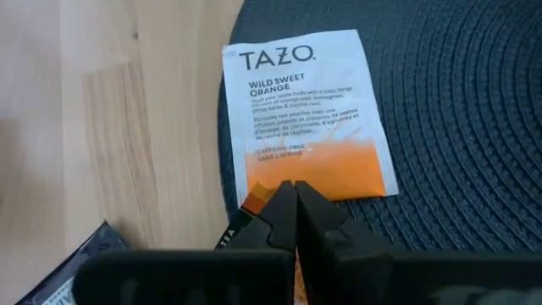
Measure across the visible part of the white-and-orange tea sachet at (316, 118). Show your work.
True span ~ 6.7 cm
Edges: (229, 128), (377, 111)
Span in the image = sqrt((377 - 229)**2 + (128 - 111)**2) = 149 px
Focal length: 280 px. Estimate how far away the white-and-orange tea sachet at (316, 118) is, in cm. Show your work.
Distance from the camera = focal length * true span / span in the image = 280 * 6.7 / 149 = 12.6 cm
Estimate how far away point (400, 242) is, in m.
0.108
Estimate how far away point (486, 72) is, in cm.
12.3
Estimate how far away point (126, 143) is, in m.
0.136
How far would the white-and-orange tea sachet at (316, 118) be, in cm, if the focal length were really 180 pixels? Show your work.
Distance from the camera = focal length * true span / span in the image = 180 * 6.7 / 149 = 8.1 cm
